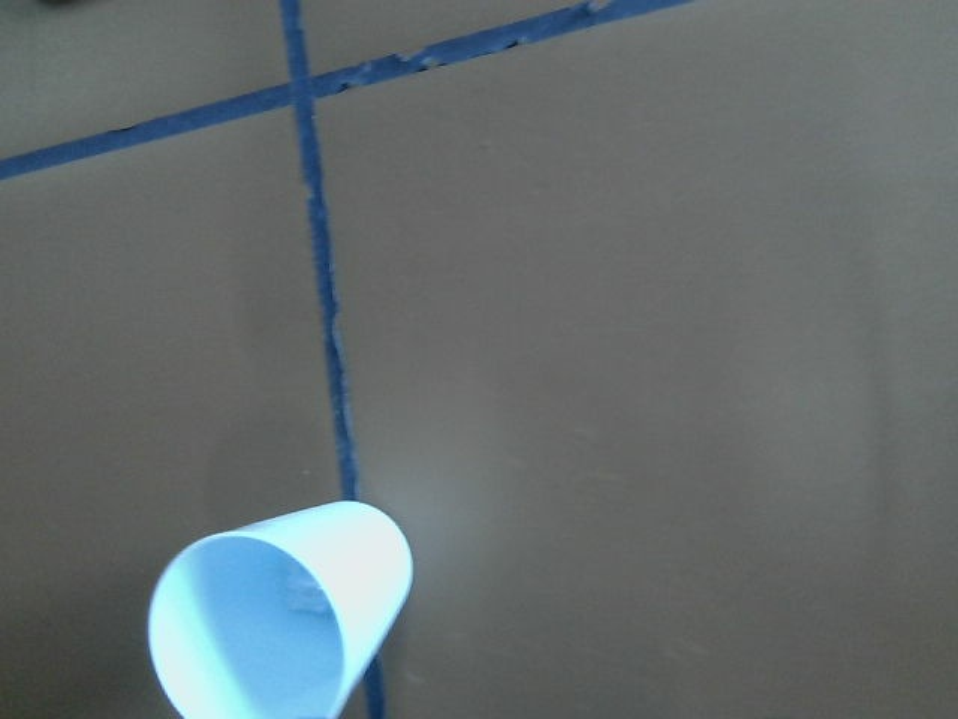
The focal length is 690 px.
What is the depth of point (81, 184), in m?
0.336
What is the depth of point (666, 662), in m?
0.277
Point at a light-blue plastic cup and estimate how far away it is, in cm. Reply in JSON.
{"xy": [274, 613], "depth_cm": 28.1}
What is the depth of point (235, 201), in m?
0.315
